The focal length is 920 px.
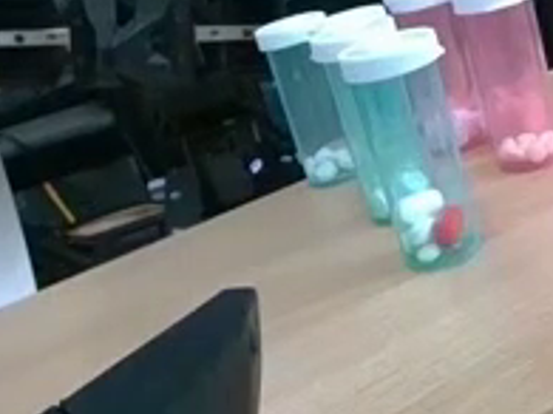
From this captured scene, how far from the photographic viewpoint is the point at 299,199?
340mm

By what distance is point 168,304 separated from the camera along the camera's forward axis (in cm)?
28.6

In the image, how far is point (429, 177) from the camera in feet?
0.79

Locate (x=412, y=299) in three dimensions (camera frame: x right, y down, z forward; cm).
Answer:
(3.6, 2.4, 23.8)

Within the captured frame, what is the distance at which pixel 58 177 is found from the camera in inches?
45.64

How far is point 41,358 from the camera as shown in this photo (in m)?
0.28

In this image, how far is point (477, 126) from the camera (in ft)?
1.11

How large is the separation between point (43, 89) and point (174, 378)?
1.794ft

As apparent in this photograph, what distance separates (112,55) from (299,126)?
0.26m

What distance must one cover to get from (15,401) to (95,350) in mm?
26

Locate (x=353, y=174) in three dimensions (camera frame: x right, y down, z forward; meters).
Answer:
(0.030, -0.012, 0.346)

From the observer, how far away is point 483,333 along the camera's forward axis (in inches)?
8.31

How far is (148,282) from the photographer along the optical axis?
0.31 metres

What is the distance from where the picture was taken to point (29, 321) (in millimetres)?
310

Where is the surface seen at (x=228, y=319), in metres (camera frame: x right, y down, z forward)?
(-0.005, 0.011, 0.096)

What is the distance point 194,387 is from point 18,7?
0.54 metres
